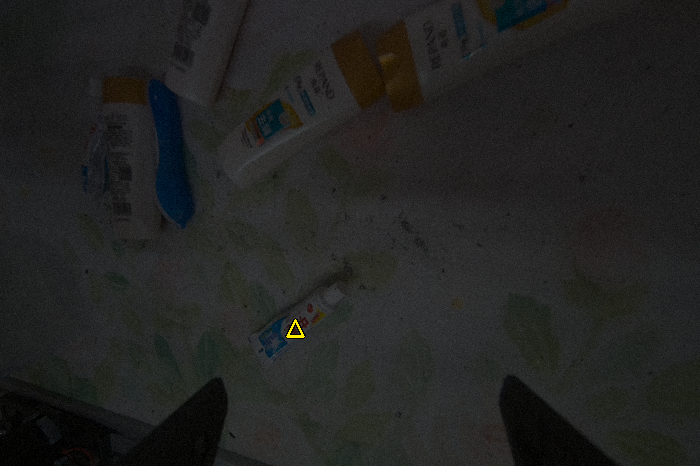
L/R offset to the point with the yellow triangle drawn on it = 5.1 cm to the left.
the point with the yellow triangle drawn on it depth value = 20.6 cm.
